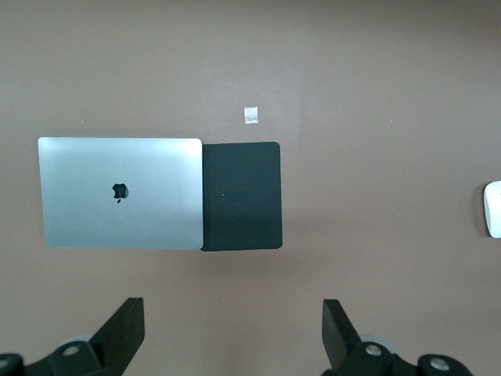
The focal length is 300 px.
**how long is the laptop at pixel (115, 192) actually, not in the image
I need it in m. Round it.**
0.30 m.

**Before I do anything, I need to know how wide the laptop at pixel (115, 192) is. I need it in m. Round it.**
0.21 m.

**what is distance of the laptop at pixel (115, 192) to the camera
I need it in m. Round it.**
0.56 m.

